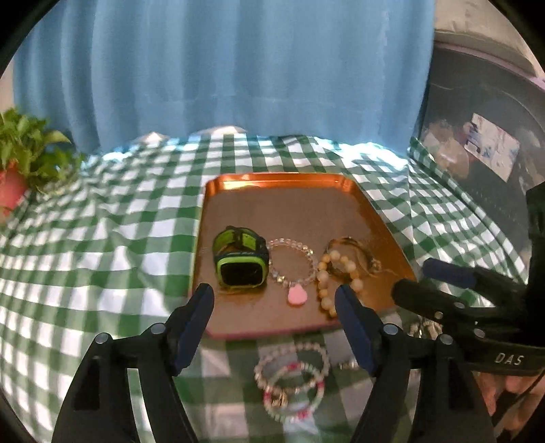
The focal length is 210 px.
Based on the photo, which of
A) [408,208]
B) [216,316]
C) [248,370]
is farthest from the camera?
[408,208]

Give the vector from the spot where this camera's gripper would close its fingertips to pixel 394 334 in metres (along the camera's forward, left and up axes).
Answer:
(-0.064, -0.050, -0.008)

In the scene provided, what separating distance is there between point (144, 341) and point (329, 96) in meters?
0.51

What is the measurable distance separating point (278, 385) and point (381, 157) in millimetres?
585

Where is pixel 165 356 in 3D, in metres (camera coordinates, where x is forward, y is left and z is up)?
(0.061, 0.041, -0.048)

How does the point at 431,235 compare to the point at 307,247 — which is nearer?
the point at 307,247

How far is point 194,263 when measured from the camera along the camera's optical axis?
0.20 meters

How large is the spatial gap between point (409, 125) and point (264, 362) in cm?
60.8

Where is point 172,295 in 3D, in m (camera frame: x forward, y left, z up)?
(0.181, 0.099, -0.064)

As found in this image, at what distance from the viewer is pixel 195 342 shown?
0.265 feet

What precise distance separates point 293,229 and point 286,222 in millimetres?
15

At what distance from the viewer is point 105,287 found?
0.17 meters

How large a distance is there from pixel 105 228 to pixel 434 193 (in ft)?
2.20

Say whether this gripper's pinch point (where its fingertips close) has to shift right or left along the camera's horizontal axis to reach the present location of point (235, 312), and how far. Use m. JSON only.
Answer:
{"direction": "left", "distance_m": 0.035}

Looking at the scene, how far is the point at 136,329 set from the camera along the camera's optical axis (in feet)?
0.49

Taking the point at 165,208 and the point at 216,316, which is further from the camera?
the point at 165,208

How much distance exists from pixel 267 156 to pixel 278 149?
1.95 inches

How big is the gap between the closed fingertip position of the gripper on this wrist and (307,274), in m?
0.10

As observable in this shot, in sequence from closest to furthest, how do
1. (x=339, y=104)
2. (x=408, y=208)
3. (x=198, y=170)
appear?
(x=408, y=208), (x=198, y=170), (x=339, y=104)

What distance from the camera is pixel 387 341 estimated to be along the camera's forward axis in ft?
0.21

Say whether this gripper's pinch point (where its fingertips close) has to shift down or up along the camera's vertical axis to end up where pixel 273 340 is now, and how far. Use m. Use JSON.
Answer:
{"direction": "down", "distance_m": 0.061}

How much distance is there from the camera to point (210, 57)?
0.34 metres

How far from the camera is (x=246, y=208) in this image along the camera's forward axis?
0.30 m

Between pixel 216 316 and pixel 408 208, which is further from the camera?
pixel 408 208

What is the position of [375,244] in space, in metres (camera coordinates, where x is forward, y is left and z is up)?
(0.263, -0.140, -0.020)

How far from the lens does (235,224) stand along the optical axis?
271mm

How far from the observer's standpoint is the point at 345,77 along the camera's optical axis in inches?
13.98
